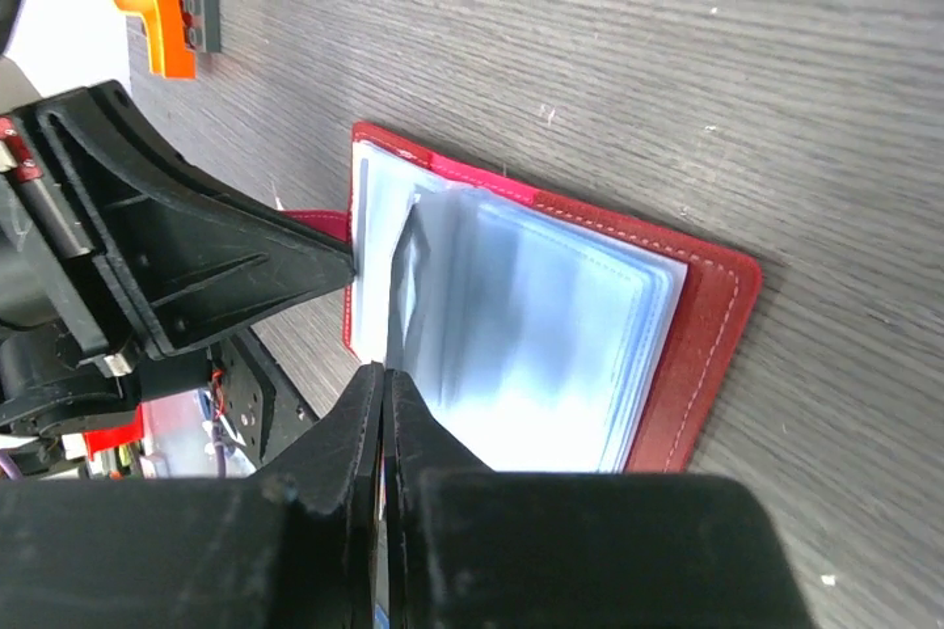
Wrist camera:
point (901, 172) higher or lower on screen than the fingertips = higher
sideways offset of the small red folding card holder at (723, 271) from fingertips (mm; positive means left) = -76
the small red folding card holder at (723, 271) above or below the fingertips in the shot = above
